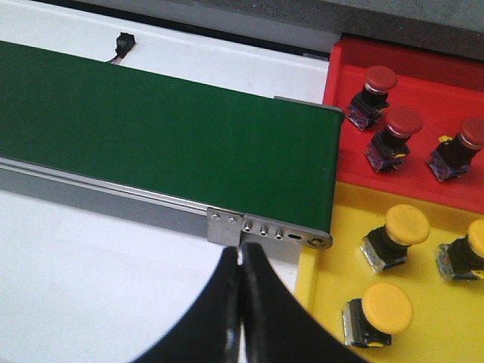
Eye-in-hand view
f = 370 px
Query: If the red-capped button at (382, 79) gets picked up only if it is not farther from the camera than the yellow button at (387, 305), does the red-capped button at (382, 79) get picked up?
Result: no
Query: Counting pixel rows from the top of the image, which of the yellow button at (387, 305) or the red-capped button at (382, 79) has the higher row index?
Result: the yellow button
